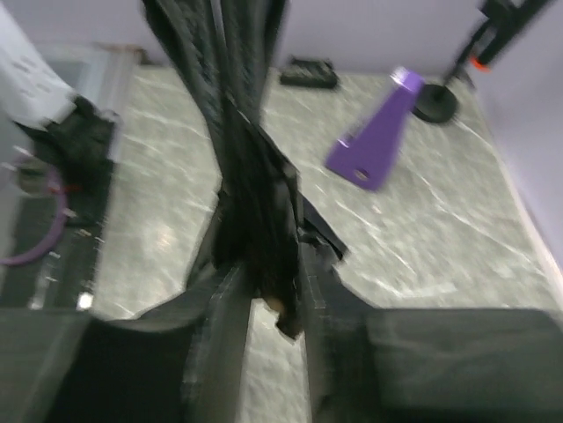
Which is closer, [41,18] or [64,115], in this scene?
[64,115]

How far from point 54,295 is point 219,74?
50.6 centimetres

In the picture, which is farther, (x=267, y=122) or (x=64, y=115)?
(x=267, y=122)

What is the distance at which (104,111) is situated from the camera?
2.019 ft

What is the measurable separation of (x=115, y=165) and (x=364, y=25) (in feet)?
1.769

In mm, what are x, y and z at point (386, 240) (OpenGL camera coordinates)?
(161, -50, -564)

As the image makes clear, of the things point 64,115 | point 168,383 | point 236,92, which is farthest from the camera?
point 64,115

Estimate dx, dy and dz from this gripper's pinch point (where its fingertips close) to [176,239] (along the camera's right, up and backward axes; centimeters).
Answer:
(-16.4, -2.6, -37.4)

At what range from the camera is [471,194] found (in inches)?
24.75

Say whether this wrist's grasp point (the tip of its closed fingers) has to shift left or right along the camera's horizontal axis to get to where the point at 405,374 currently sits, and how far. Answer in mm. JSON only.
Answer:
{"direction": "right", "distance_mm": 16}

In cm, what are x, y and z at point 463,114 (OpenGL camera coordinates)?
(37.1, 20.2, -72.7)

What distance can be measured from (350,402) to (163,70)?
753mm

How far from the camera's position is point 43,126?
414 mm

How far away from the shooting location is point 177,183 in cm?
56.8

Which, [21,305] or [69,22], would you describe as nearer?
[21,305]

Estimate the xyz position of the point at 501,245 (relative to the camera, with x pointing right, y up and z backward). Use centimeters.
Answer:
(36.6, -6.1, -58.6)

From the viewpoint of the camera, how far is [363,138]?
0.530m

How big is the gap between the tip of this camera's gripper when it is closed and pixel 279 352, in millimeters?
361

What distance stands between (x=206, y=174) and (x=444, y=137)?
1.548ft

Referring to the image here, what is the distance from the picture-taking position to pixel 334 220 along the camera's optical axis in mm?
569

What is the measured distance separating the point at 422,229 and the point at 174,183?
0.421 meters

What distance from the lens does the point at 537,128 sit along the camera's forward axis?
0.623m

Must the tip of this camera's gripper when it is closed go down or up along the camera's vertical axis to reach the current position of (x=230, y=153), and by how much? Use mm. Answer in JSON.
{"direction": "up", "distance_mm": 33}

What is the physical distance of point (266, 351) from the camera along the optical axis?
1.522ft

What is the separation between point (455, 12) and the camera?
678 mm

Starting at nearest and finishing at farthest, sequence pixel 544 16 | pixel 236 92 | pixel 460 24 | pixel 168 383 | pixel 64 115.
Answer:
pixel 168 383
pixel 236 92
pixel 64 115
pixel 544 16
pixel 460 24

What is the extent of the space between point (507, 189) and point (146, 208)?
2.114ft
